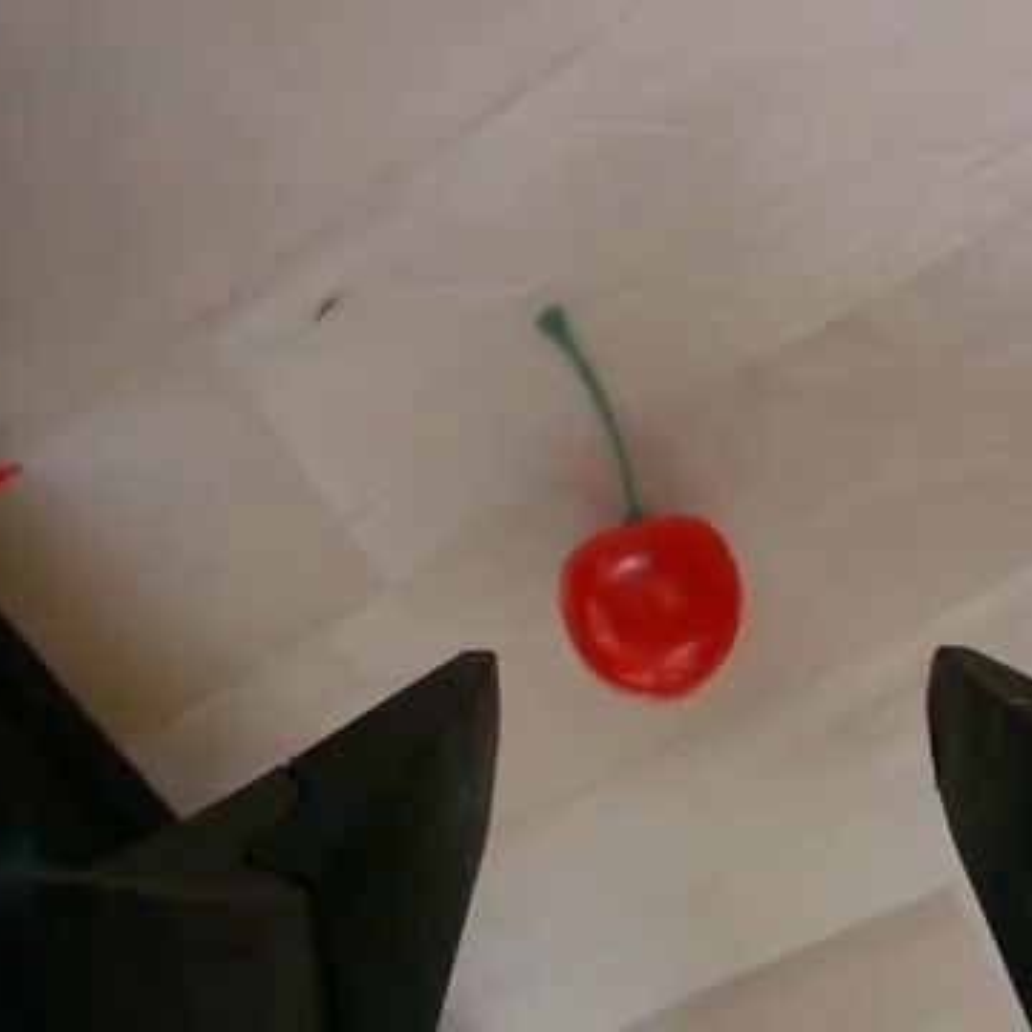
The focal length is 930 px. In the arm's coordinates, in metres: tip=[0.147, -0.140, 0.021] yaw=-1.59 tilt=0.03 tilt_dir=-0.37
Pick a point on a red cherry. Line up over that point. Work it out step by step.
Red cherry: pixel (649, 586)
Where the gripper would land: (677, 622)
Gap right in the picture ≈ -0.003 m
Gap up in the picture ≈ 0.005 m
Picture right, in the arm's axes = (cos(yaw), sin(yaw)) = (cos(-1.59), sin(-1.59)) = (-0.019, -1.000)
Picture up, in the arm's axes = (-sin(yaw), cos(yaw)) = (1.000, -0.019)
Move = gap right × picture right + gap up × picture up = -0.003 × (-0.019, -1.000) + 0.005 × (1.000, -0.019) = (0.005, 0.003) m
Goal = tip + move = (0.147, -0.140) + (0.005, 0.003) = (0.152, -0.137) m
Length of the move = √(0.005² + 0.003²) = 0.006 m
Already lined up (within 0.02 m)? 0.006 < 0.02, so yes
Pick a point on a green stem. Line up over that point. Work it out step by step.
Green stem: pixel (554, 325)
Where the gripper would land: (677, 622)
Gap right in the picture ≈ -0.016 m
Gap up in the picture ≈ 0.039 m
Picture right, in the arm's axes = (cos(yaw), sin(yaw)) = (cos(-1.59), sin(-1.59)) = (-0.019, -1.000)
Picture up, in the arm's axes = (-sin(yaw), cos(yaw)) = (1.000, -0.019)
Move = gap right × picture right + gap up × picture up = -0.016 × (-0.019, -1.000) + 0.039 × (1.000, -0.019) = (0.039, 0.015) m
Goal = tip + move = (0.147, -0.140) + (0.039, 0.015) = (0.186, -0.125) m
Length of the move = √(0.039² + 0.015²) = 0.042 m
Already lined up (within 0.02 m)? 0.042 ≥ 0.02, so no
